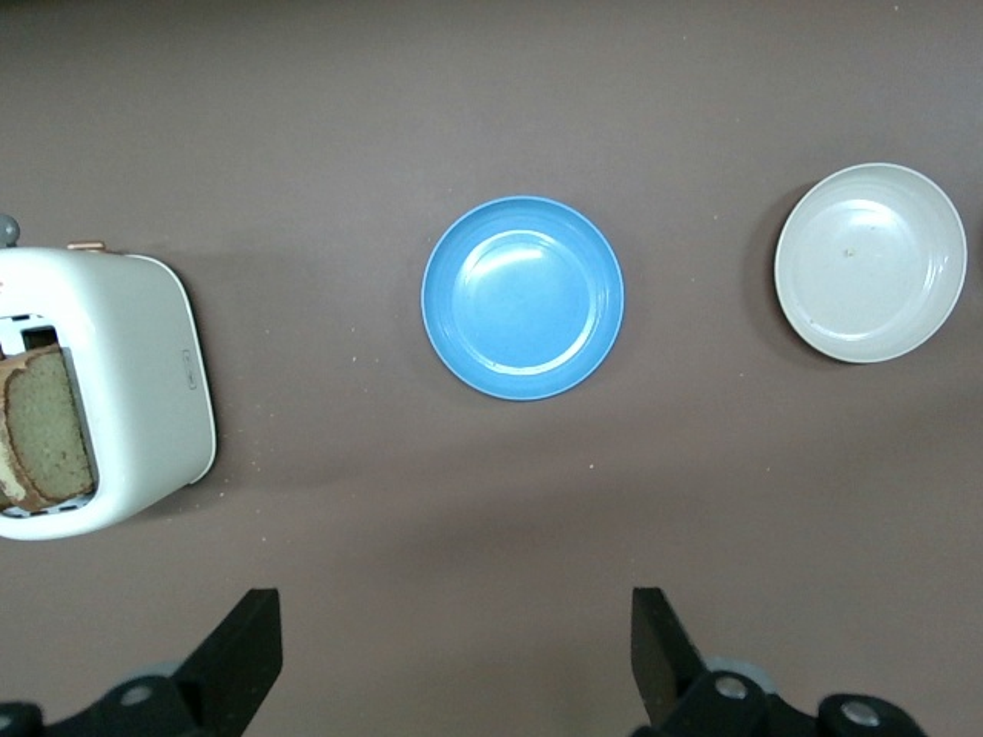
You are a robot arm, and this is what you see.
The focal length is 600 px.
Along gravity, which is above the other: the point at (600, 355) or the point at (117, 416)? It's the point at (117, 416).
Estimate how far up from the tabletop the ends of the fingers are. The tips are 45.5 cm up.
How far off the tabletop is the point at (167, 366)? It's 7.9 cm up.
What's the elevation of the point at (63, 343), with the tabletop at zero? Its height is 16.1 cm.
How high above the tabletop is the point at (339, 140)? It's 0.0 cm up.
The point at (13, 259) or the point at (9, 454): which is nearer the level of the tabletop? It's the point at (13, 259).
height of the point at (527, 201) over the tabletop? Its height is 2.1 cm.
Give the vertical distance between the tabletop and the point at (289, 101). Its height is 0.0 cm.
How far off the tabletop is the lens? The camera is at 61.0 cm.
